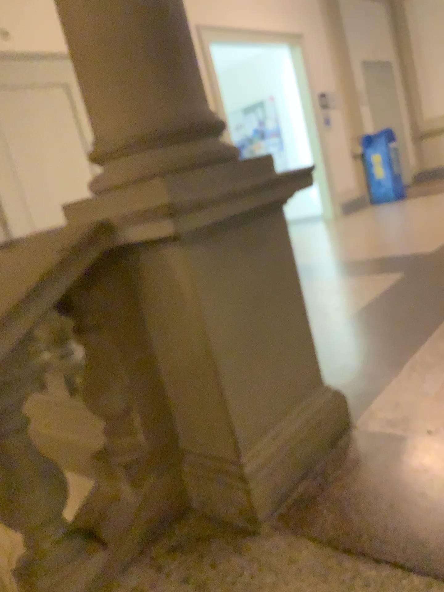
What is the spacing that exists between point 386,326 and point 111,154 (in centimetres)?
177

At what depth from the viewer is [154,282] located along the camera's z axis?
1.39m

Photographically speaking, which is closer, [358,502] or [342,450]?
[358,502]

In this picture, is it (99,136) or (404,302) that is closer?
(99,136)

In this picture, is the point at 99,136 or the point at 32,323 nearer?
the point at 32,323

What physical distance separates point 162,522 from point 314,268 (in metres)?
3.09

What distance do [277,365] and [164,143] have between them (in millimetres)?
729

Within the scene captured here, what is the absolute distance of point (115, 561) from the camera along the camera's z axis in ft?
4.40

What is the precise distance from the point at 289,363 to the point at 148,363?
444mm

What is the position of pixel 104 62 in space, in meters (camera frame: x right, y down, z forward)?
(-0.31, -0.60, 1.34)

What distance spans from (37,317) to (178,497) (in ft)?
2.38

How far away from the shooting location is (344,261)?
4.31 meters

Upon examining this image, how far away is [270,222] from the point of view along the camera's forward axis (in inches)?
60.0

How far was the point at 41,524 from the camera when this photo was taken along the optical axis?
1.25 meters

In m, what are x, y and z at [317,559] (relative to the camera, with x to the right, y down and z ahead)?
(0.23, 0.65, 1.22)

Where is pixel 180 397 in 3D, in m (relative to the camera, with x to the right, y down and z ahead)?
(-0.12, 0.32, 1.48)

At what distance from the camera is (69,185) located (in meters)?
4.23

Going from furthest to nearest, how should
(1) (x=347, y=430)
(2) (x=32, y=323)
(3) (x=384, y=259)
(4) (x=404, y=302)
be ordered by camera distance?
(3) (x=384, y=259) → (4) (x=404, y=302) → (1) (x=347, y=430) → (2) (x=32, y=323)

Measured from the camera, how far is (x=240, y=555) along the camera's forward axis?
1.29 meters

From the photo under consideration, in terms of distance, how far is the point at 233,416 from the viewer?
4.53 feet

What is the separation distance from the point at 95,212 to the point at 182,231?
0.26 meters

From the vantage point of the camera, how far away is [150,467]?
1463mm

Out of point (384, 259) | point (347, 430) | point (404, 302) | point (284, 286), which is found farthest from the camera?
point (384, 259)
